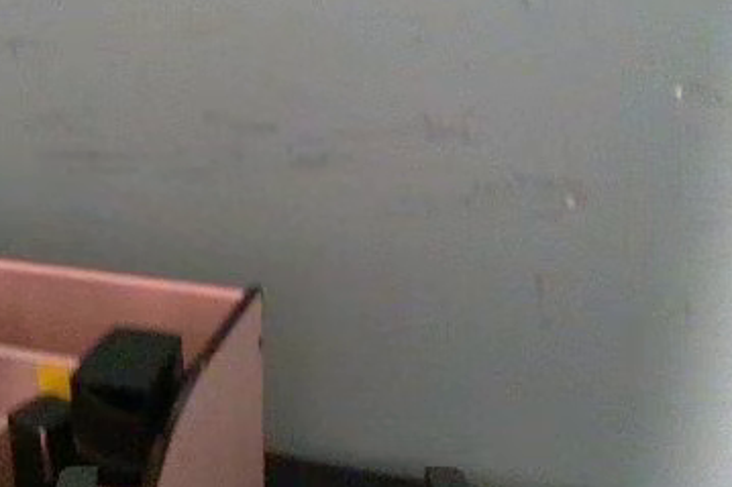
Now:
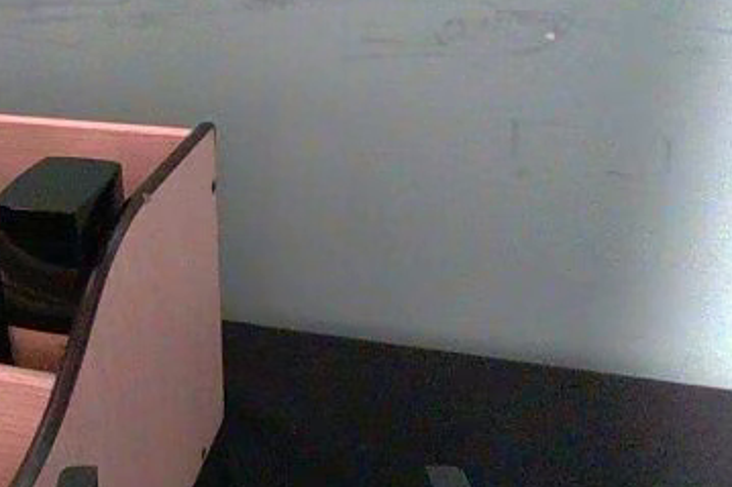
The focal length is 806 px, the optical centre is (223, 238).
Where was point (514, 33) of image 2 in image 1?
[538, 198]
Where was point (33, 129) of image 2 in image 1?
[99, 286]
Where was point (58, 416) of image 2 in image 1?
out of view
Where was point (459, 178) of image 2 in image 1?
[488, 326]
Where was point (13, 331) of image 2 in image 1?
hidden
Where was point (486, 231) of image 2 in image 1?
[514, 376]
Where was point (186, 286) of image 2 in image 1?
[234, 437]
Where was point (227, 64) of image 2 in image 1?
[271, 215]
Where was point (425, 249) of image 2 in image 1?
[456, 390]
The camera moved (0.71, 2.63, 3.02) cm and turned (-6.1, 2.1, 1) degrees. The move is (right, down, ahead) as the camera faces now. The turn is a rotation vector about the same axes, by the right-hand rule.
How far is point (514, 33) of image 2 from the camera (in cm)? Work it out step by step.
Same point in image 1: (538, 198)
Lens distortion: small
Corrected for the turn = (538, 198) rotated by (6.1, -2.1, -1) degrees = (506, 107)
Disparity in y = 107 - 33 = 74 px
Pixels from centre = 107 - 238 = -131 px
Depth = (focal length * move down - pixels from centre * move ahead) / disparity = (806 * 2.63 - (-131) * 3.02) / 74 = (2119.78 - (-395.62)) / 74 = 2515.4 / 74 = 34.0 cm
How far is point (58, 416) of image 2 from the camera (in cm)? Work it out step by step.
Same point in image 1: out of view, so can't triangulate
Depth by eye ≈ 20.1 cm
